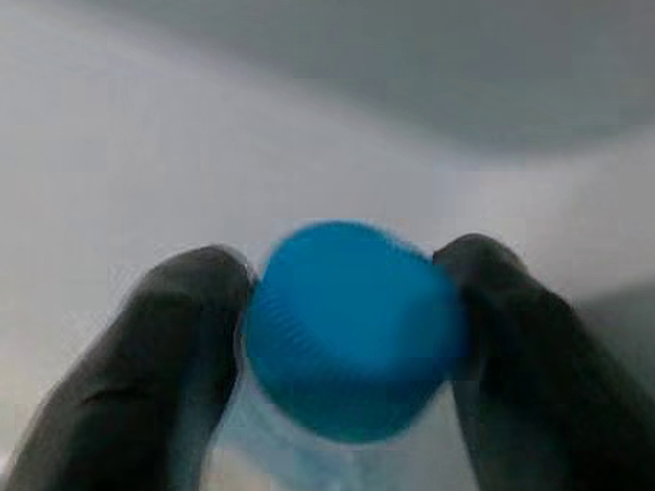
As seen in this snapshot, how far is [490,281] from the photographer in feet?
0.284

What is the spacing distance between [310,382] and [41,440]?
34 millimetres

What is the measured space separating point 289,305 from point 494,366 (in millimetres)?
28

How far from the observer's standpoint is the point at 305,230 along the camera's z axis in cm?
9.0

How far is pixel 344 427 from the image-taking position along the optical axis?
3.24 inches

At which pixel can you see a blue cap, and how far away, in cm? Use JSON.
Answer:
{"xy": [352, 327], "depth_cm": 7.9}

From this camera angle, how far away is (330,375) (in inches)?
3.08

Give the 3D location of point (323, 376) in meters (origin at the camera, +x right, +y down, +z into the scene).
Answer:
(-0.001, 0.018, 0.079)

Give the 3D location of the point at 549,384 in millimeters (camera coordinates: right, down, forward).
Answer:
(25, 16, 67)

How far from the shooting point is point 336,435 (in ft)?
0.273

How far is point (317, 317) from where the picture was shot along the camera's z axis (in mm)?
80

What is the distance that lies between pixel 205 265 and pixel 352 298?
0.025 m

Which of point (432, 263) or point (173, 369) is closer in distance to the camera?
point (173, 369)

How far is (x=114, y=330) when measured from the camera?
0.243 feet

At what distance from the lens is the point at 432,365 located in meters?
0.080
